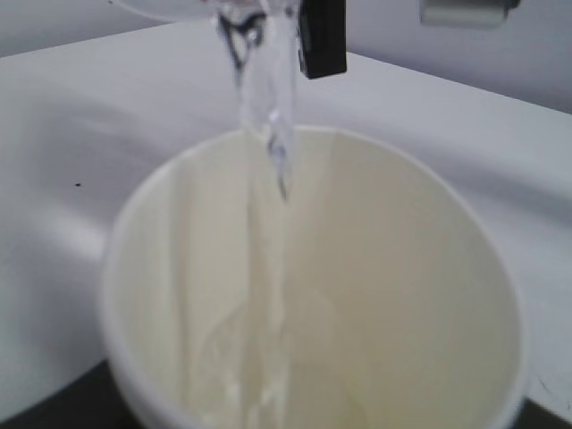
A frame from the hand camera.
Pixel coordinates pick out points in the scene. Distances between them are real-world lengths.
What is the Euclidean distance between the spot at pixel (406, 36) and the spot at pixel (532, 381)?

46.1 cm

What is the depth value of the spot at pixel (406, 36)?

54.8 cm

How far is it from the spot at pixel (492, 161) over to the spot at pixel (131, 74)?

32.9 cm

